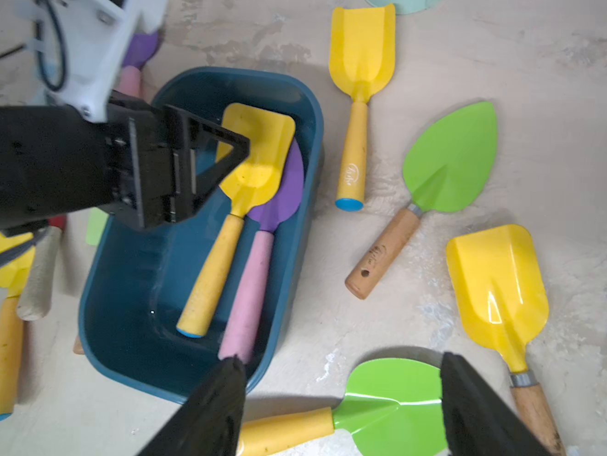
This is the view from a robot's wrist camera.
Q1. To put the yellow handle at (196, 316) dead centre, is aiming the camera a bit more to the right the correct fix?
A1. No

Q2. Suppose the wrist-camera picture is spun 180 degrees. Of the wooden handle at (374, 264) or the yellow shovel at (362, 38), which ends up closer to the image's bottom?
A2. The yellow shovel

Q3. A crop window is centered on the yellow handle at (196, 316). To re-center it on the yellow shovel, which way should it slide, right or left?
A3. Right

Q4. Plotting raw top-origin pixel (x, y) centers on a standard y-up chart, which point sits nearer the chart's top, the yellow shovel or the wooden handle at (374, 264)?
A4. The wooden handle

